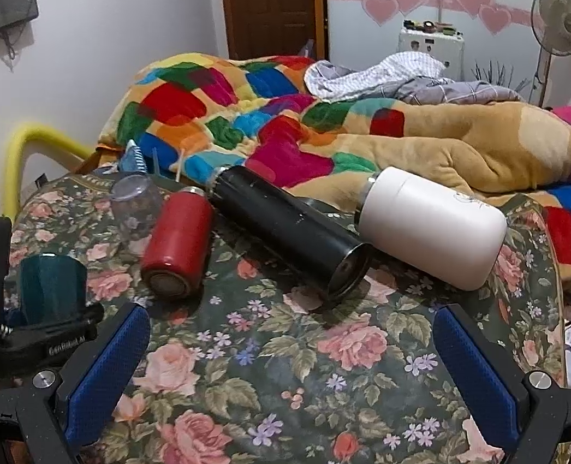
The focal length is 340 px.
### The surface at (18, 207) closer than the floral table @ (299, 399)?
nope

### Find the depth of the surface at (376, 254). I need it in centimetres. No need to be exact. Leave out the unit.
34

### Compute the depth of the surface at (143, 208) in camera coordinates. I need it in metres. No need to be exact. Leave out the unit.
0.35

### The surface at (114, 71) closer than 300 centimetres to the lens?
yep

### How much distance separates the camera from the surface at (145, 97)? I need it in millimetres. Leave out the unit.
769

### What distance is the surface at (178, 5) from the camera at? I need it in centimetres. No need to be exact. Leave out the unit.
191

